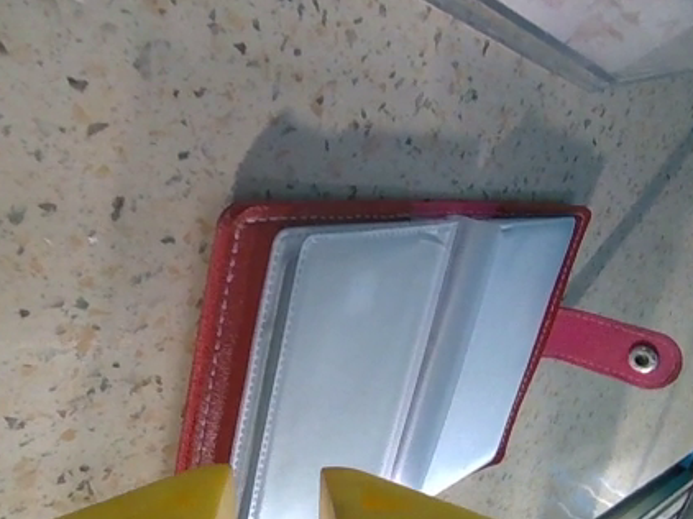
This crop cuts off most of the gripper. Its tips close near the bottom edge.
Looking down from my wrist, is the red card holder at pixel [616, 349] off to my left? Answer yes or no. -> no
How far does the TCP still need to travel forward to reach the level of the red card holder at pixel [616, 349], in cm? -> About 13.1 centimetres, forward only.
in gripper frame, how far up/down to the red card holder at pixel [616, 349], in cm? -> The gripper should go 6.2 centimetres down.
